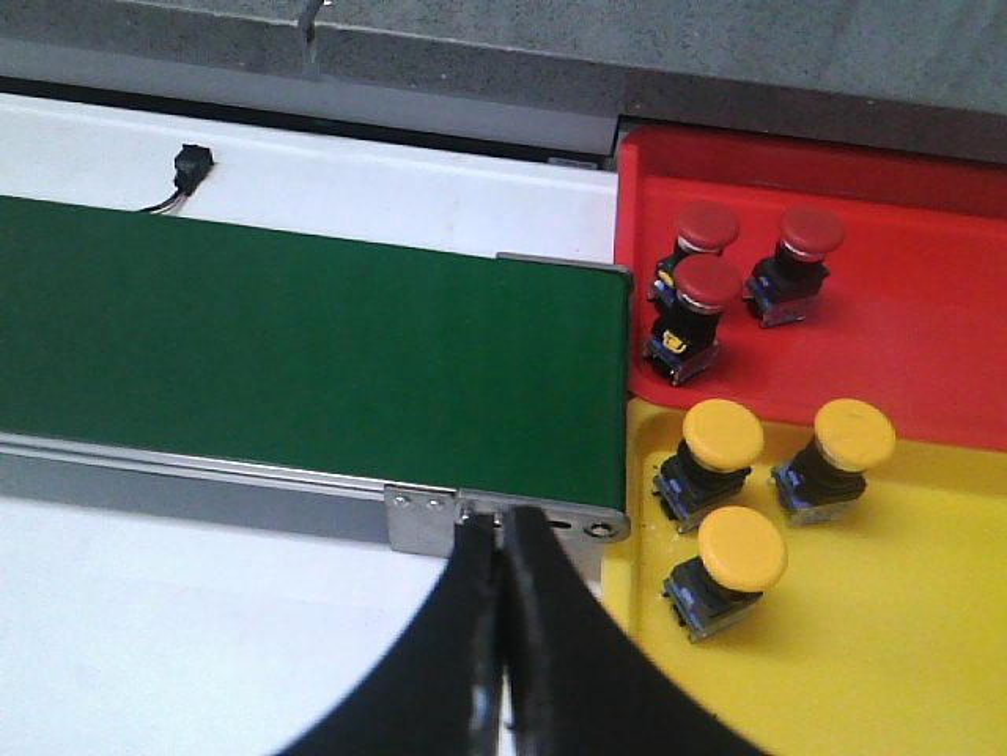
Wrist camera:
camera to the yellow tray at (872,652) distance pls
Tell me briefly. Maybe 38.3 cm.
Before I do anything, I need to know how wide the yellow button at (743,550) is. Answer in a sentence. I'd say 3.7 cm.
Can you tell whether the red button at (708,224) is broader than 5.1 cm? no
